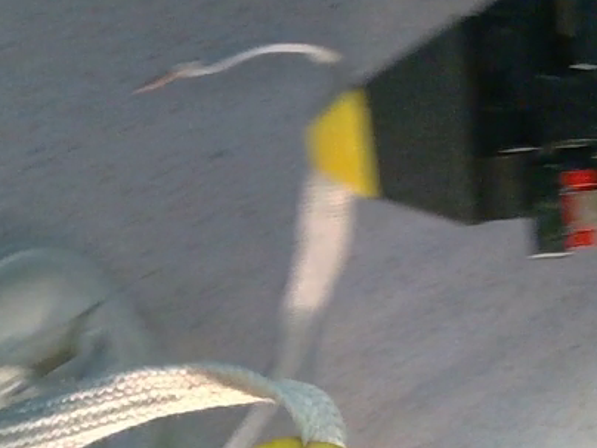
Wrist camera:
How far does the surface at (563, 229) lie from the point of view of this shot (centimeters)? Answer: 14.4 centimeters or so.
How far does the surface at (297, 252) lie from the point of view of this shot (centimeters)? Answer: 37.7 centimeters or so.
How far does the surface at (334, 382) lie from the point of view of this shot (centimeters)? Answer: 35.2 centimeters or so.
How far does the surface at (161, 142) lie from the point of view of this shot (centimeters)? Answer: 36.5 centimeters or so.
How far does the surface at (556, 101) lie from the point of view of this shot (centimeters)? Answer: 13.7 centimeters or so.
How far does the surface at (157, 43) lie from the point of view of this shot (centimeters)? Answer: 39.2 centimeters or so.
